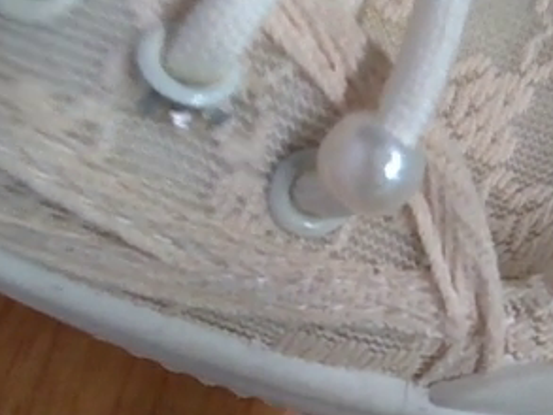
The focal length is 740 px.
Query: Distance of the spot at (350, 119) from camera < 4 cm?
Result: Nope
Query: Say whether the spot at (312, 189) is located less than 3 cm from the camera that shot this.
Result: Nope
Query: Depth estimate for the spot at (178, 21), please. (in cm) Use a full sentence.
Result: The range from the camera to the spot at (178, 21) is 6.7 cm.
